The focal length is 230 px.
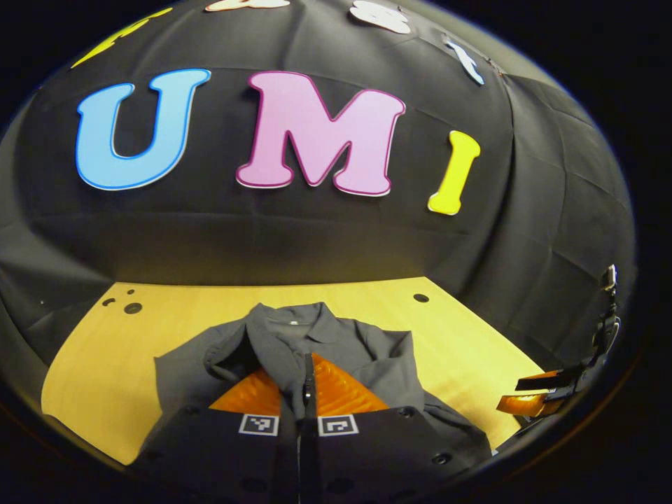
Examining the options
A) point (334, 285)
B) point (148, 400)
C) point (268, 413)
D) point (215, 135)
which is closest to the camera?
point (268, 413)

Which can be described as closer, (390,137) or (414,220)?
(390,137)

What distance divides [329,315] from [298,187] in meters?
0.342

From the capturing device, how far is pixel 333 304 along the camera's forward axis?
59.6 cm

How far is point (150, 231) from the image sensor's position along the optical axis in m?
0.389

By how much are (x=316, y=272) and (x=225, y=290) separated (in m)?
0.268

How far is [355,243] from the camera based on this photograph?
1.974 ft

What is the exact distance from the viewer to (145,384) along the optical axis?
218 mm

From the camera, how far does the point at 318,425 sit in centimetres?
6.1

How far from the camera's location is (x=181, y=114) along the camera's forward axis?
0.917ft

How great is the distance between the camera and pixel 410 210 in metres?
0.571

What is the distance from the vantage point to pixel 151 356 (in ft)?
0.936

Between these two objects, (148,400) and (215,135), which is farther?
(215,135)

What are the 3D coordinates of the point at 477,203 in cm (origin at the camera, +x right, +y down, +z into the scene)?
(47.9, -18.2, 62.9)

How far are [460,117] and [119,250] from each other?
103.4cm

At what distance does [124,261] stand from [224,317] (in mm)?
350

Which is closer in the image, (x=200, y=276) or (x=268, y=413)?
(x=268, y=413)

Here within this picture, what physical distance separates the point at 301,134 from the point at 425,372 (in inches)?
24.13

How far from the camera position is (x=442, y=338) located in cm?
50.1

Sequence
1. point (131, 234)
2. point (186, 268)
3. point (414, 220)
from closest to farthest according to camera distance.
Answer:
point (131, 234), point (186, 268), point (414, 220)

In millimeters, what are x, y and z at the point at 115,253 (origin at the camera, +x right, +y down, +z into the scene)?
(-578, -2, 380)

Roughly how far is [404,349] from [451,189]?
498 mm

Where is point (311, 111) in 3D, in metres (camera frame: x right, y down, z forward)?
(-0.035, -0.323, 0.370)
